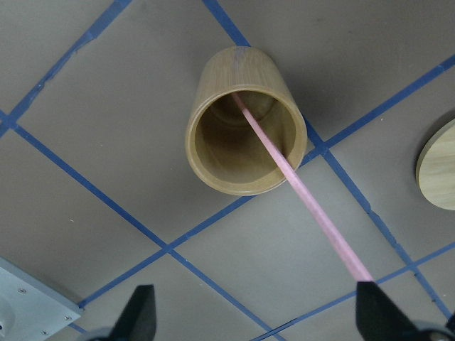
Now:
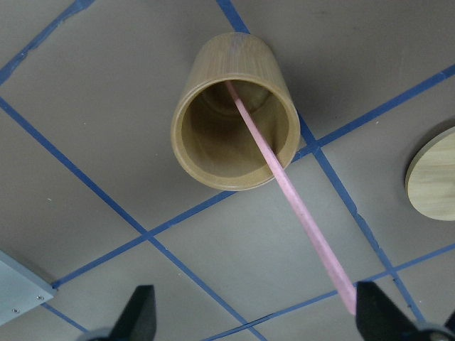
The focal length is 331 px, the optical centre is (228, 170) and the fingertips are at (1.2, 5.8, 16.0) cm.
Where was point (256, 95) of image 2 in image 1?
[262, 104]
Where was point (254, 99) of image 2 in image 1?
[261, 107]
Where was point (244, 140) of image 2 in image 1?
[254, 147]
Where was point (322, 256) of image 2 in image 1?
[339, 249]
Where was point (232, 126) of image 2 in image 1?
[242, 135]
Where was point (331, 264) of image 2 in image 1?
[348, 256]
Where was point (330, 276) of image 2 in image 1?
[348, 268]
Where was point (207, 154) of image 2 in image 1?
[221, 163]
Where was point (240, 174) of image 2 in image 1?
[253, 179]
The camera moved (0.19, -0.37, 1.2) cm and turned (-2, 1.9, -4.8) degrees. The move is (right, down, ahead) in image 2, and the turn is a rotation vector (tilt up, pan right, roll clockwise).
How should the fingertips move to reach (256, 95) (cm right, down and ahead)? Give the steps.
Match in image 1: (262, 104)
Lens distortion: small
With the camera's turn undone = (262, 104) rotated by (2, -1.9, 4.8) degrees = (257, 95)
Shift in x = 257 − 256 = 1 px, too small to triangulate
Depth by eye ≈ 31.0 cm
Right of the camera = (x − centre x) × depth ÷ focal length = (256 − 228) × 31.0 ÷ 331 = 2.6 cm
Down from the camera = (y − centre y) × depth ÷ focal length = (95 − 170) × 31.0 ÷ 331 = -7.0 cm
Offset = (right, down, depth) − fingertips = (2.6, -7.0, 31.0) − (1.2, 5.8, 16.0) = (1.4, -12.8, 15.0) cm
Between the fingers? no
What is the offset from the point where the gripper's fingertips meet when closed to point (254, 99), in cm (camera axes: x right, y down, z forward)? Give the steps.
Match in image 1: (261, 107)
Lens distortion: small
With the camera's turn undone = (261, 107) rotated by (2, -1.9, 4.8) degrees = (256, 98)
Shift in x = 256 − 254 = 2 px, too small to triangulate
Depth by eye ≈ 31.1 cm
Right of the camera = (x − centre x) × depth ÷ focal length = (254 − 228) × 31.1 ÷ 331 = 2.4 cm
Down from the camera = (y − centre y) × depth ÷ focal length = (99 − 170) × 31.1 ÷ 331 = -6.7 cm
Offset = (right, down, depth) − fingertips = (2.4, -6.7, 31.1) − (1.2, 5.8, 16.0) = (1.2, -12.5, 15.1) cm
Between the fingers? no
